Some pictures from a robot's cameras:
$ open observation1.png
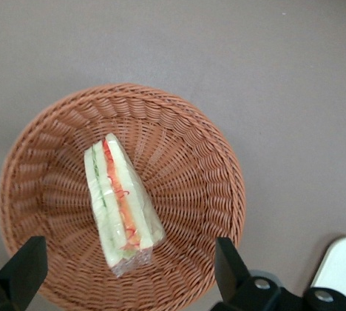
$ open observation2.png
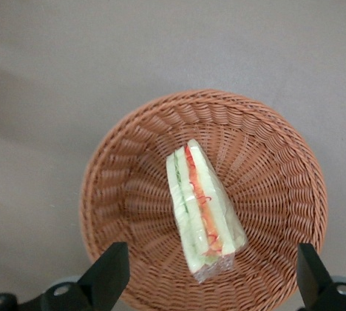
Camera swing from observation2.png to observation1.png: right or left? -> Right
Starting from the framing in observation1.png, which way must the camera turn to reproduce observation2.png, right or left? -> Left
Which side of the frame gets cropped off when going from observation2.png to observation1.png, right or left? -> Left
